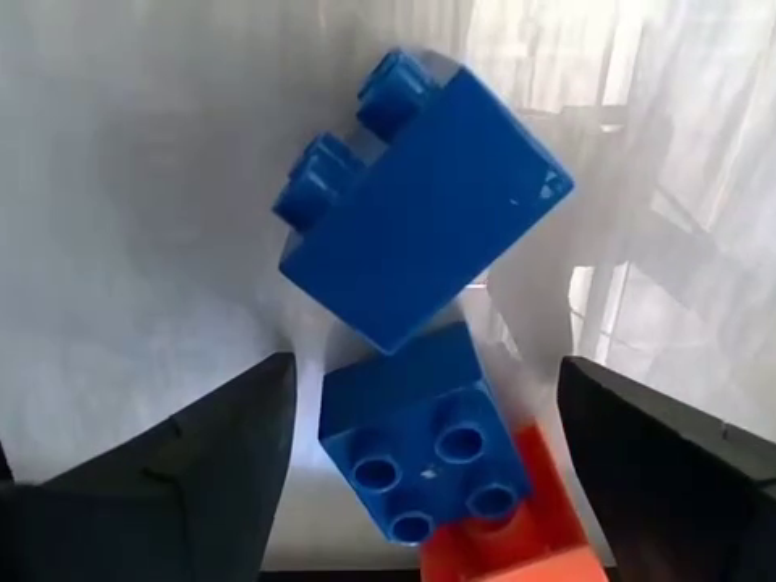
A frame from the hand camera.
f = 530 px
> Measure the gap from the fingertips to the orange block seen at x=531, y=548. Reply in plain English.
3.6 cm away.
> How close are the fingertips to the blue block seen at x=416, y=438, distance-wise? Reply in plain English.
I'd put it at 2.4 cm.
